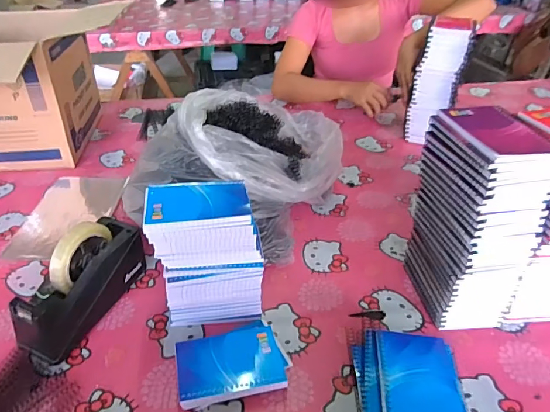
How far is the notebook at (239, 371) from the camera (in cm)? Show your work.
Endpoints: (177, 388), (289, 360)
Real span: about 15.2 cm
Apparent span = sqrt((289 - 177)^2 + (388 - 360)^2) = 115 px
Focal length: about 420 px
Distance = focal length * real span / apparent span = 420 * 15.2 / 115 = 55.5 cm
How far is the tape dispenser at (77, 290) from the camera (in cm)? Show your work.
Endpoints: (131, 224), (20, 349)
Real span: about 24.4 cm
Apparent span = sqrt((131 - 20)^2 + (349 - 224)^2) = 167 px
Distance = focal length * real span / apparent span = 420 * 24.4 / 167 = 61.4 cm
